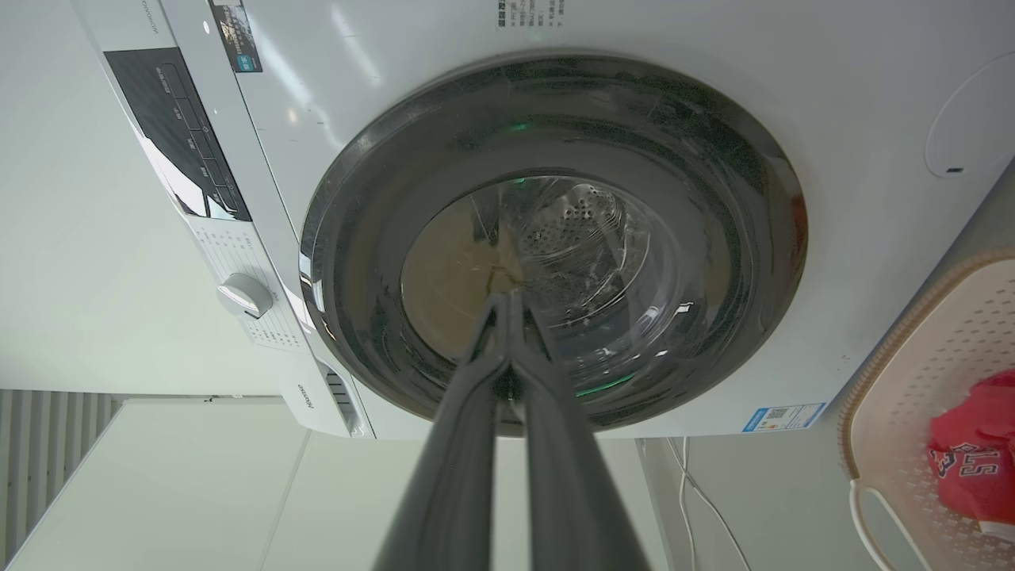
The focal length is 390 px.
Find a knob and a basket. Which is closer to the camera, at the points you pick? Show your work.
Knob: at (244, 296), depth ≈ 46.4 cm
Basket: at (882, 442), depth ≈ 42.1 cm
Depths: 42.1 < 46.4
Closer: basket
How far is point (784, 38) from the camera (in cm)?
29.3
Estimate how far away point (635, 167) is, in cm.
31.3
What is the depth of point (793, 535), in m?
0.701
